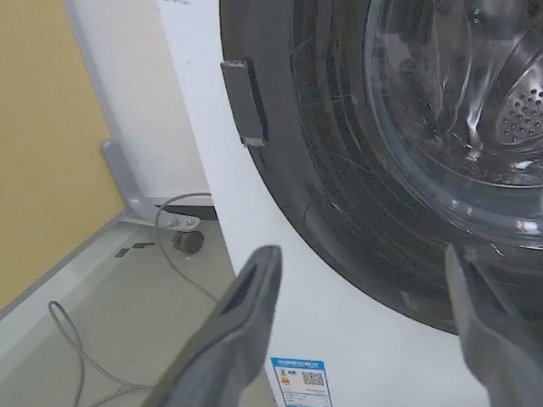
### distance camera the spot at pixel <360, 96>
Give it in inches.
12.9 in

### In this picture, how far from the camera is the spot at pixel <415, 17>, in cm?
30.4 cm

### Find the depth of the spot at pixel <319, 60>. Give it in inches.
12.0 in

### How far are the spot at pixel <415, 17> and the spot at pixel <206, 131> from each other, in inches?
7.5 in

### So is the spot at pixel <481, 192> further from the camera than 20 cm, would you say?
yes

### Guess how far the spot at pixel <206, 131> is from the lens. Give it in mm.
375 mm

